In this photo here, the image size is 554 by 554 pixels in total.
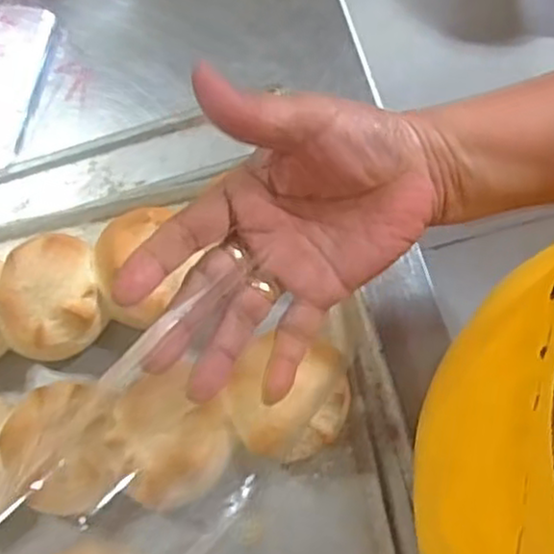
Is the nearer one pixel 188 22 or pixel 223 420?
pixel 223 420

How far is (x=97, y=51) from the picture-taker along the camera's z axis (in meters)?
0.592

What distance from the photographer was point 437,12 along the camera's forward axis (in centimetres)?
139.0

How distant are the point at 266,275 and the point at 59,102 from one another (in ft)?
1.097

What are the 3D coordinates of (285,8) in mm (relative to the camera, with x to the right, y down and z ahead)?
(7, -227, 583)

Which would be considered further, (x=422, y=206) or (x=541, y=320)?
(x=422, y=206)

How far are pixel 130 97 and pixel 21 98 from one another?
3.54 inches

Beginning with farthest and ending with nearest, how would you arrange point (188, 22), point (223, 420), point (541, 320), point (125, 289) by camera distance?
point (188, 22), point (223, 420), point (125, 289), point (541, 320)

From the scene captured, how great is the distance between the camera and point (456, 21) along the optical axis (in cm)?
138.4

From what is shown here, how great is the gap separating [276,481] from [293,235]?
0.639 feet

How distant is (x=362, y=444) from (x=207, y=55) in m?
0.330

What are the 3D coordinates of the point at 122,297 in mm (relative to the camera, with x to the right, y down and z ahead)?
(-65, 8, 311)

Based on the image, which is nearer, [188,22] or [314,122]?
[314,122]

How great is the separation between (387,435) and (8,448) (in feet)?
0.743

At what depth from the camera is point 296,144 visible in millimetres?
299

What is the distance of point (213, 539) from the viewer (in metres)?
0.459

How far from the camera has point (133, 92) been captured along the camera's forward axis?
58.4 cm

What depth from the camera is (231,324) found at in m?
0.329

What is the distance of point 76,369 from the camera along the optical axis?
50.1 centimetres

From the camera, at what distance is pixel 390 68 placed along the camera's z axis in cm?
125.4

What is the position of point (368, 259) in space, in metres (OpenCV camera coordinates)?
(0.043, -0.009, 0.328)

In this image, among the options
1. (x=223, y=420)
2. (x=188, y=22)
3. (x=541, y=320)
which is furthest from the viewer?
(x=188, y=22)

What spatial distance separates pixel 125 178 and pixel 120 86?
9.8cm
